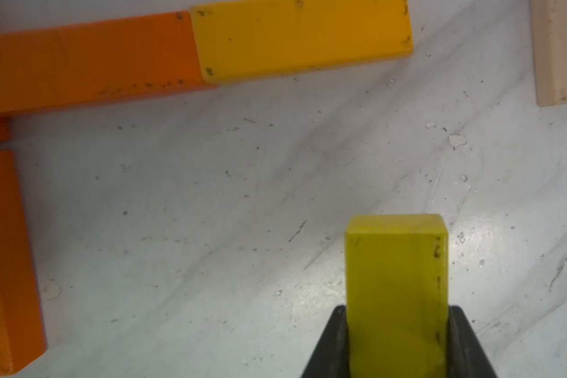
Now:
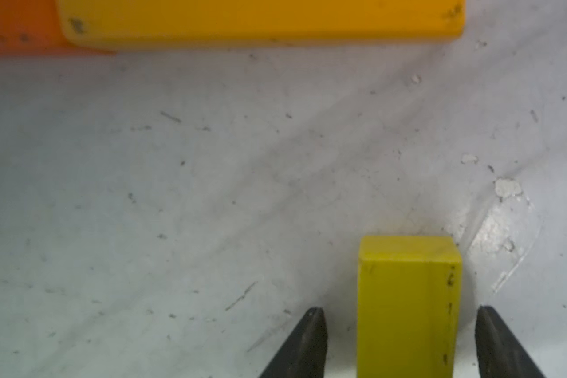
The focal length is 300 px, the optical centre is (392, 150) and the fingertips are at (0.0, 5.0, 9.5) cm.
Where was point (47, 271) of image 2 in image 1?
[176, 227]
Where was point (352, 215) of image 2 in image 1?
[362, 169]
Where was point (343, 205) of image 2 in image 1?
[356, 163]
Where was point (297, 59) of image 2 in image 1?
[322, 77]
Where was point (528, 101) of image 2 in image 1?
[460, 85]
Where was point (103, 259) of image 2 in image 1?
[210, 215]
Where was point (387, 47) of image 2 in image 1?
[372, 64]
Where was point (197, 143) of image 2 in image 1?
[266, 135]
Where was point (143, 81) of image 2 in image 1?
[233, 101]
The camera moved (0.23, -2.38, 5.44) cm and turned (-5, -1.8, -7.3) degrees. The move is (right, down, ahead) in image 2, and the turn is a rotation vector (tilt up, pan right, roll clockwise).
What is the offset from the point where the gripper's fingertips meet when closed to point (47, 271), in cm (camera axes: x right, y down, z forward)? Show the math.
Match in image 1: (176, 227)
Lens distortion: small
With the camera's turn undone = (176, 227) rotated by (5, 1.8, 7.3) degrees = (187, 172)
Parallax in x = 187 - 47 = 140 px
Pixels from centre = 187 - 392 = -205 px
Depth = (focal length × move right - pixels from centre × move ahead) / parallax = (300 × 0.23 - (-205) × 5.44) / 140 = (69 - (-1115.2)) / 140 = 1184.2 / 140 = 8.5 cm
Right of the camera ≈ -9.8 cm
Down from the camera ≈ 3.2 cm
From the fingertips = (right, down, depth) - fingertips = (-9.8, 3.2, 8.5) - (0.0, 5.0, 9.5) = (-9.8, -1.8, -1.0) cm
If I closed now, would that point be between the fingertips? no
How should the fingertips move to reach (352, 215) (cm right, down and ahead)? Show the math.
Match in image 1: (362, 169)
Lens distortion: small
With the camera's turn undone = (362, 169) rotated by (5, 1.8, 7.3) degrees = (371, 139)
Parallax in y = 139 - 215 = -76 px
Pixels from centre = 139 - 150 = -11 px
Depth = (focal length × move down - pixels from centre × move ahead) / parallax = (300 × (-2.38) - (-11) × 5.44) / (-76) = (-714 - (-59.84)) / (-76) = -654.16 / (-76) = 8.6 cm
Right of the camera = (x - centre x) × depth / focal length = (352 - 392) × 8.6 / 300 = -1.1 cm
Down from the camera = (y - centre y) × depth / focal length = (215 - 150) × 8.6 / 300 = 1.9 cm
From the fingertips = (right, down, depth) - fingertips = (-1.1, 1.9, 8.6) - (0.0, 5.0, 9.5) = (-1.1, -3.1, -0.9) cm
If I closed now, would that point be between the fingertips? no
